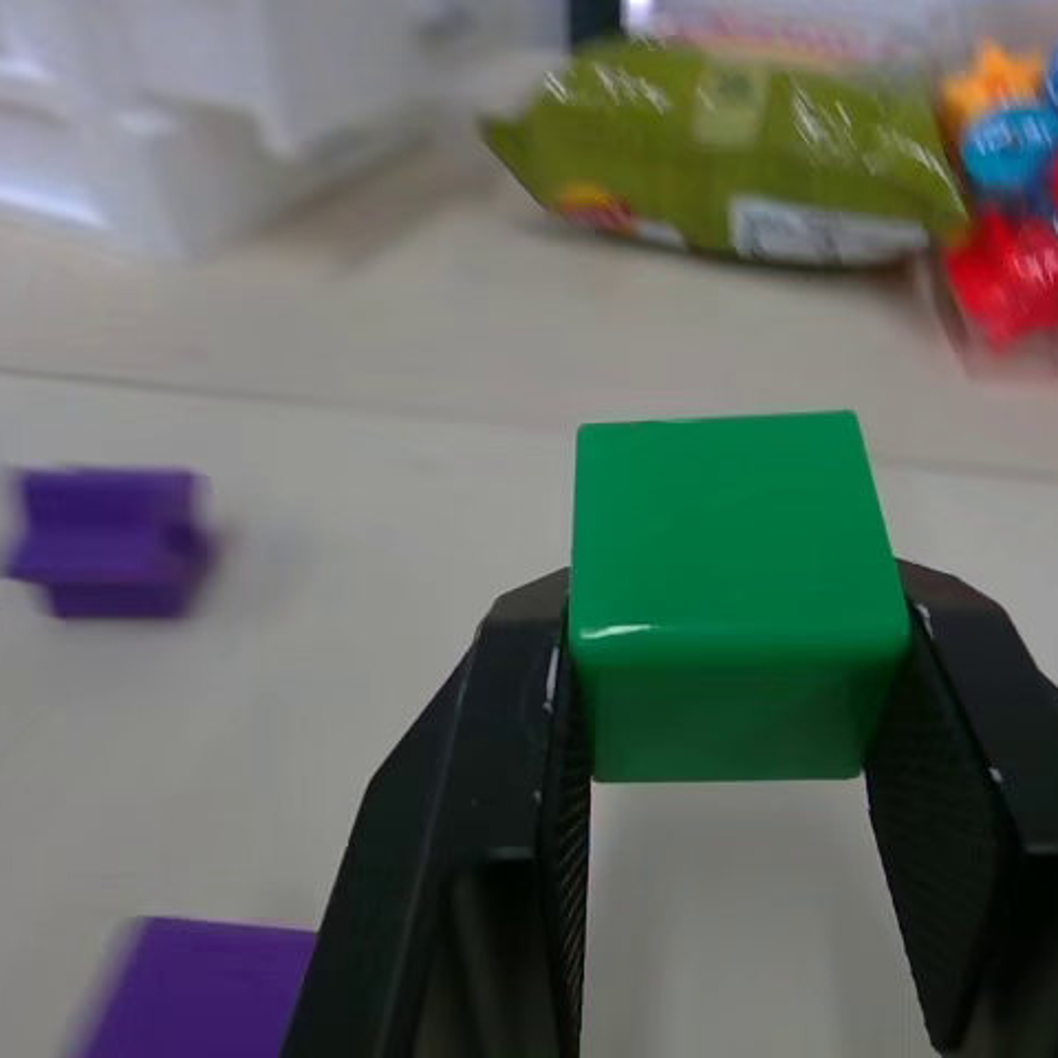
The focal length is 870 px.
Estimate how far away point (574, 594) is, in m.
0.076
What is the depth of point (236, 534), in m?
0.223
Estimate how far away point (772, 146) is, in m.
0.336
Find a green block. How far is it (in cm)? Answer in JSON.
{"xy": [737, 591], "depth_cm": 7.5}
